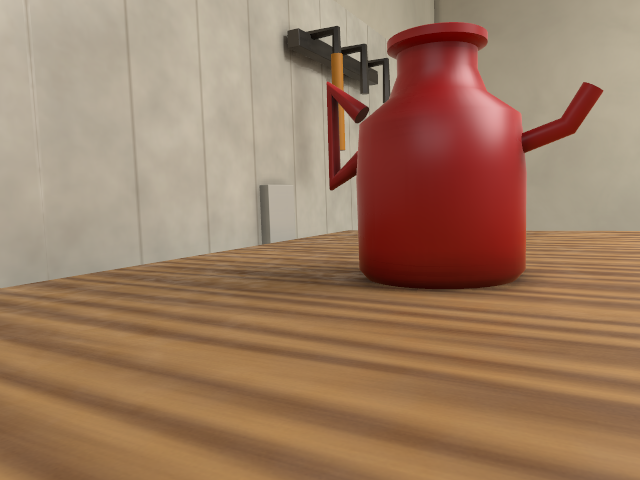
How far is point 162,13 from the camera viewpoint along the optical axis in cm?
103.7

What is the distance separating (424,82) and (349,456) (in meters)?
0.47

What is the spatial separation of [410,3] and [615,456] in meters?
2.68

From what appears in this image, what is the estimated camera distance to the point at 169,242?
1061 mm

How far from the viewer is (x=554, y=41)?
259.5 cm

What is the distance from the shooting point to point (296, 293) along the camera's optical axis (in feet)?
1.83

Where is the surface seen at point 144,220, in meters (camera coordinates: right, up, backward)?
(-0.359, 0.040, -1.001)

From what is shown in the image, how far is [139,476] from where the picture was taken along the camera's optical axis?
19.3cm

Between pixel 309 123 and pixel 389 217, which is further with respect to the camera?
pixel 309 123

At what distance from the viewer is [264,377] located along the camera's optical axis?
296 millimetres

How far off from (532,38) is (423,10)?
0.61 metres

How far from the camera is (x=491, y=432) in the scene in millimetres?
219

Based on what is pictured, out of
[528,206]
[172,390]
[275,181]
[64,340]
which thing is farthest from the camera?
[528,206]

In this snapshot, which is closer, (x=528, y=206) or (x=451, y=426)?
(x=451, y=426)

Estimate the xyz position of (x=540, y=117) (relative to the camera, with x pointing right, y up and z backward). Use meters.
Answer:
(1.198, 0.666, -2.659)

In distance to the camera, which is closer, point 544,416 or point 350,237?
point 544,416

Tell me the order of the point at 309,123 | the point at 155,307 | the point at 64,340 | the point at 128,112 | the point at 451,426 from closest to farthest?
the point at 451,426, the point at 64,340, the point at 155,307, the point at 128,112, the point at 309,123

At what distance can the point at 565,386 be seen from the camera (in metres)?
0.27

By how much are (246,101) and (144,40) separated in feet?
1.11

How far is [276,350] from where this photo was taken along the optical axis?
349 millimetres

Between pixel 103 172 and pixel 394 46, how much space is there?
598 millimetres

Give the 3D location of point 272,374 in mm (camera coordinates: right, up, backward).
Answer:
(-29, -83, -301)

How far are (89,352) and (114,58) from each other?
2.465ft
